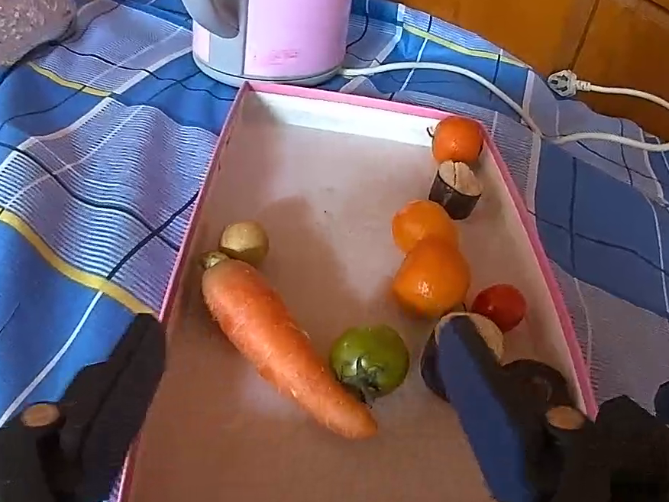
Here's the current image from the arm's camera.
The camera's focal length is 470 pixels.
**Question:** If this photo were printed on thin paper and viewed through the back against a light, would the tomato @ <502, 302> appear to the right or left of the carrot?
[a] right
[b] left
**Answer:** [b] left

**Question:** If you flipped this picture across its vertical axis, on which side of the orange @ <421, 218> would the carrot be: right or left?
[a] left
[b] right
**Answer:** [b] right

